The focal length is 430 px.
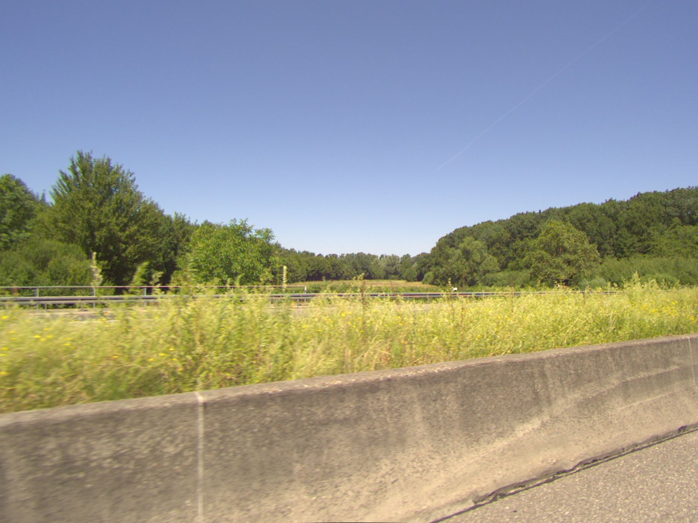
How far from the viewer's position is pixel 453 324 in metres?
4.78

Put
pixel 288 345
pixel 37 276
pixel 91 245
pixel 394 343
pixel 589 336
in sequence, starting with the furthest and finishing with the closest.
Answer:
1. pixel 91 245
2. pixel 37 276
3. pixel 589 336
4. pixel 394 343
5. pixel 288 345

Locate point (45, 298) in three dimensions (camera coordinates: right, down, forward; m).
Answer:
(-13.20, 1.57, 18.96)

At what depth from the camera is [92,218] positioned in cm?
3324

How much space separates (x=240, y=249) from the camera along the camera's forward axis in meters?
26.0

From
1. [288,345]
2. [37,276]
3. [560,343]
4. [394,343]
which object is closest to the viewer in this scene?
[288,345]

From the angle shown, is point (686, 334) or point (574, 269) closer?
point (686, 334)

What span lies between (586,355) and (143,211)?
131 feet

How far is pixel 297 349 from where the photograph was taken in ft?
10.2

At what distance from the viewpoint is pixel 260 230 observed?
28327 mm

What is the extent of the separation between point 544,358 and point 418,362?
1.02 metres

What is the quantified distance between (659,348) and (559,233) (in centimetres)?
7616

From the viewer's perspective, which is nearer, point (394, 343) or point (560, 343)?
point (394, 343)

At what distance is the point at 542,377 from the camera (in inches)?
132

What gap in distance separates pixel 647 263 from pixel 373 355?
9209cm

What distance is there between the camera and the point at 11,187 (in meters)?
33.8

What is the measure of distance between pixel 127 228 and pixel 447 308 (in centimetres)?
3453

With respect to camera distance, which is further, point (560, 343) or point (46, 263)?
point (46, 263)

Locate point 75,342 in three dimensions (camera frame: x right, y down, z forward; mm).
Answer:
(-1779, 511, 2832)

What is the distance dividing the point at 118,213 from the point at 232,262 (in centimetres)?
1496

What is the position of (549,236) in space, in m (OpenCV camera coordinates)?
(35.34, -4.27, 75.24)

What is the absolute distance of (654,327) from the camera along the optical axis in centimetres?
488

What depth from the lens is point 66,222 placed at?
33.7m
